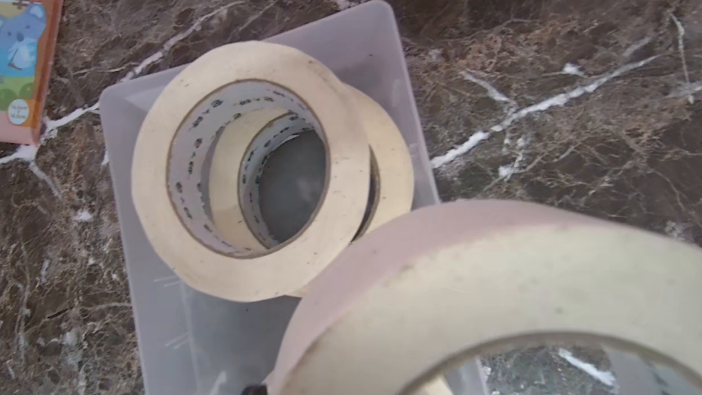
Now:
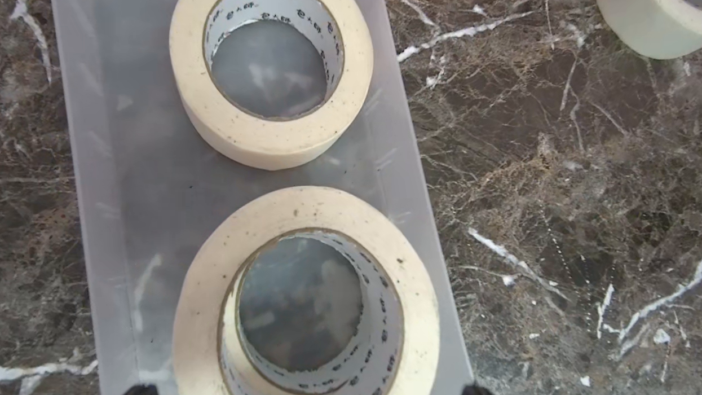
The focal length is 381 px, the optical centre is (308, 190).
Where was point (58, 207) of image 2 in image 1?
hidden
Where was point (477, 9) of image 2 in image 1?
[570, 68]
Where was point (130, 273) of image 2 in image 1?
[202, 389]
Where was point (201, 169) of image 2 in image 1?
hidden
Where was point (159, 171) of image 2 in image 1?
hidden
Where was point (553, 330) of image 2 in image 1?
out of view
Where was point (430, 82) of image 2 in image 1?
[504, 172]
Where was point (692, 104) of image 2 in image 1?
out of view
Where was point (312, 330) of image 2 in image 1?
out of view
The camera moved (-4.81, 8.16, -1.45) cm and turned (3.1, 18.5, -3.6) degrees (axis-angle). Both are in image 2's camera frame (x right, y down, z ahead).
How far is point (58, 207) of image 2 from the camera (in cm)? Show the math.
Same point in image 1: hidden, so can't triangulate
Depth ≈ 22.0 cm
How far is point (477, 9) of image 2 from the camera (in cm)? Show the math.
Same point in image 1: (570, 68)
Lens distortion: small, but non-square pixels can throw off triangulation
Depth ≈ 29.2 cm
